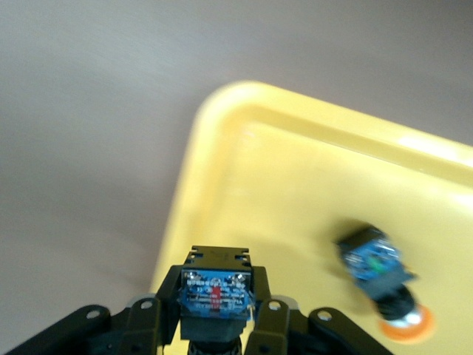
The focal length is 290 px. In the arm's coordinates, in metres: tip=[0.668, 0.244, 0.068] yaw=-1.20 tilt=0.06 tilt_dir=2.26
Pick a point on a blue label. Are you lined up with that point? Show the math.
Blue label: at (214, 285)
Going straight down, the gripper lands at: (219, 282)
Error right in the image ≈ 0.002 m
Error up in the image ≈ 0.016 m
Image right, in the arm's axes = (cos(yaw), sin(yaw)) = (cos(-1.20), sin(-1.20)) = (0.362, -0.932)
Image up, in the arm's axes = (-sin(yaw), cos(yaw)) = (0.932, 0.362)
Move = error right · image right + error up · image up = 0.002 · (0.362, -0.932) + 0.016 · (0.932, 0.362) = (0.016, 0.004) m
New position = tip + move = (0.668, 0.244) + (0.016, 0.004) = (0.684, 0.248) m
Length of the move = √(0.016² + 0.004²) = 0.016 m
Lined up (within 0.02 m)? 0.016 < 0.02, so yes
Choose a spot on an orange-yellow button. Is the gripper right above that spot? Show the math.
Orange-yellow button: at (415, 330)
Going straight down, the gripper lands at: (219, 282)
Error right in the image ≈ 0.140 m
Error up in the image ≈ -0.061 m
Image right, in the arm's axes = (cos(yaw), sin(yaw)) = (cos(-1.20), sin(-1.20)) = (0.362, -0.932)
Image up, in the arm's axes = (-sin(yaw), cos(yaw)) = (0.932, 0.362)
Move = error right · image right + error up · image up = 0.140 · (0.362, -0.932) + (-0.061) · (0.932, 0.362) = (-0.006, -0.153) m
New position = tip + move = (0.668, 0.244) + (-0.006, -0.153) = (0.662, 0.091) m
Length of the move = √((-0.006)² + (-0.153)²) = 0.153 m
Lined up (within 0.02 m)? 0.153 ≥ 0.02, so no
